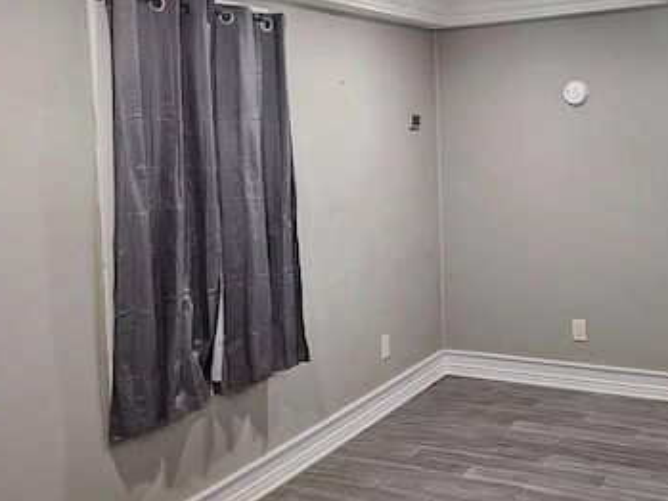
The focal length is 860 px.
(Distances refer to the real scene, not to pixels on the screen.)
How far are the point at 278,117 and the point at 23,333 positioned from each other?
1421 millimetres

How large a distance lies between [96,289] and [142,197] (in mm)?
353

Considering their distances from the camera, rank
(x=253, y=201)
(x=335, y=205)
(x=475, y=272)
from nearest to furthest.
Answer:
1. (x=253, y=201)
2. (x=335, y=205)
3. (x=475, y=272)

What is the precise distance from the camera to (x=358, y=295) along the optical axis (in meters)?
4.54

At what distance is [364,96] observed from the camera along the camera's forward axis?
4.51 metres

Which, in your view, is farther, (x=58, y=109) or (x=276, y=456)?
(x=276, y=456)

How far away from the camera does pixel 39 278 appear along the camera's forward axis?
9.45 feet

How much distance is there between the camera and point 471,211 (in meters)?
5.22

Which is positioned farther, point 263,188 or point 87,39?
point 263,188

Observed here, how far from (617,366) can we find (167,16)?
10.4 feet

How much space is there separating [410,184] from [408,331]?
2.82ft

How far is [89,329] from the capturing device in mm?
3051

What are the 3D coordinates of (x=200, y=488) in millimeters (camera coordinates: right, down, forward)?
(-527, 946, 3532)

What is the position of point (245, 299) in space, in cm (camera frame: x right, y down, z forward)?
(-36, 20, 358)

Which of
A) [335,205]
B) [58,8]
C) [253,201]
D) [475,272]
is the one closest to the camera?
[58,8]

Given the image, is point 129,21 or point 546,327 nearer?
point 129,21

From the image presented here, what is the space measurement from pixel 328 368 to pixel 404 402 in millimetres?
793

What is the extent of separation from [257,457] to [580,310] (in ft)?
7.02

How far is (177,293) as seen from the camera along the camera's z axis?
3214mm

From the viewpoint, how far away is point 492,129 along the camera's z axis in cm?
507

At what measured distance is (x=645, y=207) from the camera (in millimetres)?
4627

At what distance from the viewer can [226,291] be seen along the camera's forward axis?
3.50 meters

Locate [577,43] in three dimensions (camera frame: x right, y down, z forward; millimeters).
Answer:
(1368, -1170, 4706)
